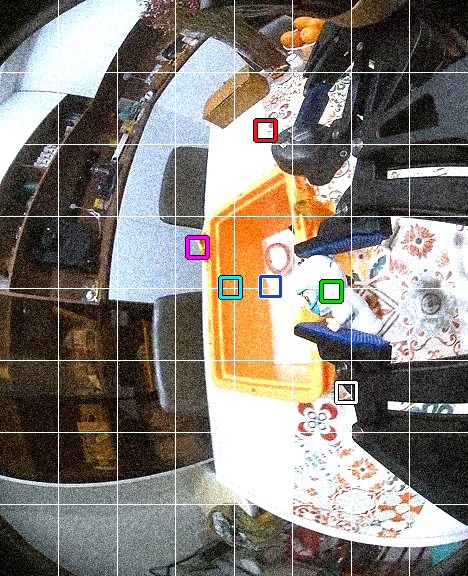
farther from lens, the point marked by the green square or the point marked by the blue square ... The point marked by the blue square
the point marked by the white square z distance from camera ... 304 millimetres
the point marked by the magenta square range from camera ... 1141 millimetres
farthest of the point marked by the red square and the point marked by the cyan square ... The point marked by the red square
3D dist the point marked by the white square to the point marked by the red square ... 669 millimetres
